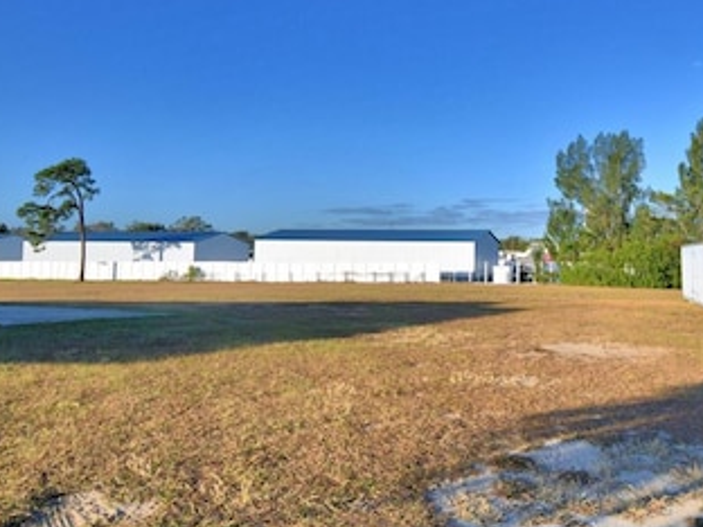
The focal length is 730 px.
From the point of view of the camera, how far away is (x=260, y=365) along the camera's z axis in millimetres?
10305

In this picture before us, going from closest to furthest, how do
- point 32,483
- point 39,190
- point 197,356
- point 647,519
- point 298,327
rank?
point 647,519 < point 32,483 < point 197,356 < point 298,327 < point 39,190

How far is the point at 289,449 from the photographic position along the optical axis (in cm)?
587

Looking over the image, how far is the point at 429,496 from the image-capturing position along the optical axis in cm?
467

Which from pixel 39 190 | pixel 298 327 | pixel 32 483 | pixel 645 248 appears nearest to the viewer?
pixel 32 483

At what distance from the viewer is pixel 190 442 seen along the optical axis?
616 centimetres

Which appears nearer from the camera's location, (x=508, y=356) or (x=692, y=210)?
(x=508, y=356)

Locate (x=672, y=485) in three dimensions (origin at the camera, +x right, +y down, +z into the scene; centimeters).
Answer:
(214, 148, 468)

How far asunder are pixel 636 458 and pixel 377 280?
47798mm

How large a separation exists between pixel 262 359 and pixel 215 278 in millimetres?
44947

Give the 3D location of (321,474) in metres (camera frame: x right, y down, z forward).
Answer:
(-0.17, 1.42, 5.17)

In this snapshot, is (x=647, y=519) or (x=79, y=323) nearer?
(x=647, y=519)

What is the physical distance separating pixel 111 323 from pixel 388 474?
12.6m

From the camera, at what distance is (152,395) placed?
8.20 metres

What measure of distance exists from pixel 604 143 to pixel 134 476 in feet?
165

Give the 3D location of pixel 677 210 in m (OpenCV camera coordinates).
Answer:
(21.12, -3.38, 44.76)

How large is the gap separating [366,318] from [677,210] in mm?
33255

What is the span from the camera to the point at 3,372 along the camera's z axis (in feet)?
31.3

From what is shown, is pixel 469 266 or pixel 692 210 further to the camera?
pixel 469 266

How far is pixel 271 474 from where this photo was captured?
17.1 ft

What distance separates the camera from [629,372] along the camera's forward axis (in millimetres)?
9549

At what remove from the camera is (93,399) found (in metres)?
7.94

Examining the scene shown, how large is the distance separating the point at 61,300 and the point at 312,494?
2351 centimetres
